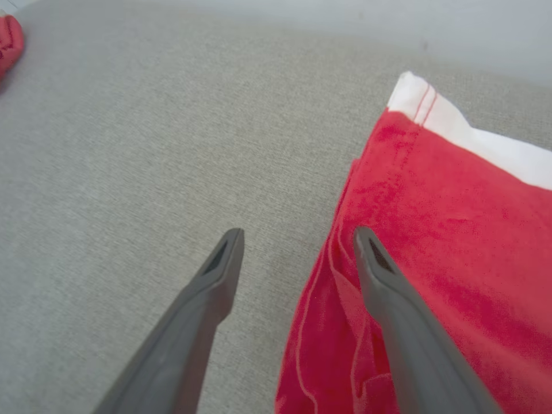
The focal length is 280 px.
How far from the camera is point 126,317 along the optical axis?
7.00 inches

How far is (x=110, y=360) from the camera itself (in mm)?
171

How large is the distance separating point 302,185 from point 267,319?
86 millimetres

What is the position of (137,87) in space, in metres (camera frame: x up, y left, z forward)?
(0.102, 0.118, 0.263)

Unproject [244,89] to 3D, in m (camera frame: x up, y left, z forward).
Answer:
(0.093, 0.024, 0.236)

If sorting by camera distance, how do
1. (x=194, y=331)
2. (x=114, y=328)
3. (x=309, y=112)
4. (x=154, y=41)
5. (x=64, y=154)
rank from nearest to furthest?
1. (x=194, y=331)
2. (x=114, y=328)
3. (x=309, y=112)
4. (x=64, y=154)
5. (x=154, y=41)

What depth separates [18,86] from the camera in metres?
0.312

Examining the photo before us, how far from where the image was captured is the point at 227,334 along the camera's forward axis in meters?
0.158

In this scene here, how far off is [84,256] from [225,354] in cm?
12.2

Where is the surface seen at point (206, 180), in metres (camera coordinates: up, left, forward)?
(0.018, 0.047, 0.203)

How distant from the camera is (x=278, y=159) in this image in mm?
198

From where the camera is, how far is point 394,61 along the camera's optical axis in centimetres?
22.3

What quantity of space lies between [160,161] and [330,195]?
128 mm

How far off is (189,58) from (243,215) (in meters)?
0.169

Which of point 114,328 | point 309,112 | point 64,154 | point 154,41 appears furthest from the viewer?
point 154,41

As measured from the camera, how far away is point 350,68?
227mm

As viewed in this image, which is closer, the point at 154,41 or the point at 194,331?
the point at 194,331

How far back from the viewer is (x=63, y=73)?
11.82 inches

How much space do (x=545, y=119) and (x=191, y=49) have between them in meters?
0.293

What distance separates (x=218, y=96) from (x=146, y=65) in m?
0.088

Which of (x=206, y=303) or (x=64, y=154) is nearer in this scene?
(x=206, y=303)

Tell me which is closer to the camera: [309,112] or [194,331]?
[194,331]

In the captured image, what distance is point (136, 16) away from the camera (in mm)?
324
